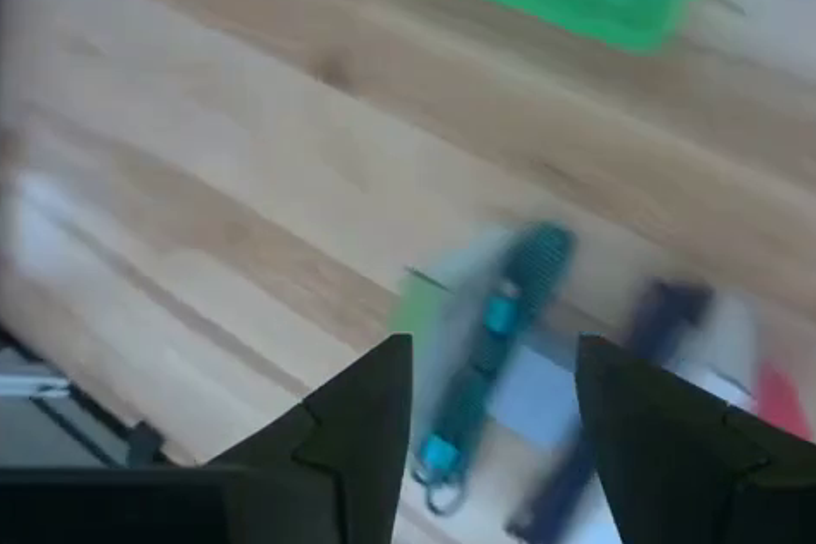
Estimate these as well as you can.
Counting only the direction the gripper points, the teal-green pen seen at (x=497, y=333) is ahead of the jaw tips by 13.9 centimetres.
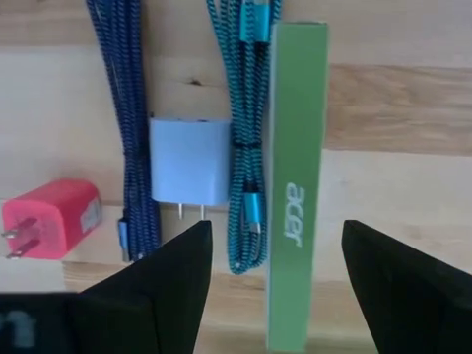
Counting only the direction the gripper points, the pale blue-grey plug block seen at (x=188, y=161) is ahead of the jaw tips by 6.0 centimetres.
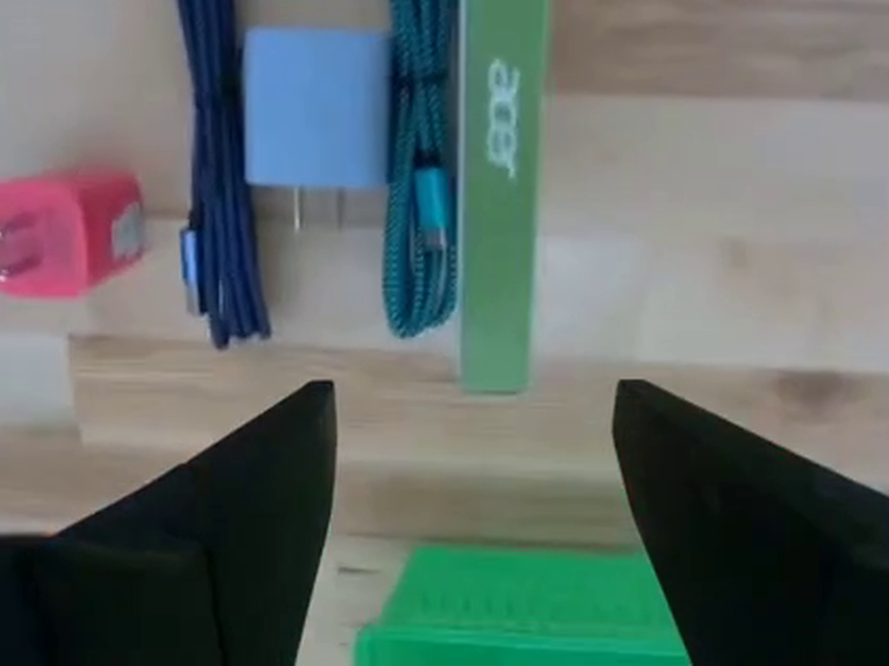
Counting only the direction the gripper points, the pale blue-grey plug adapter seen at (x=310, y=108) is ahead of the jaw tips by 10.1 centimetres.
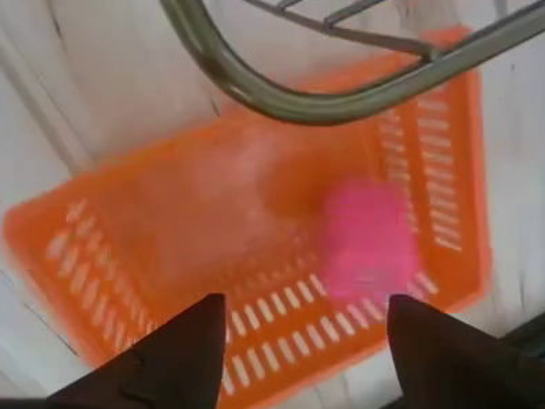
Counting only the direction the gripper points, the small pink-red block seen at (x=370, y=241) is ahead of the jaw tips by 8.5 centimetres.
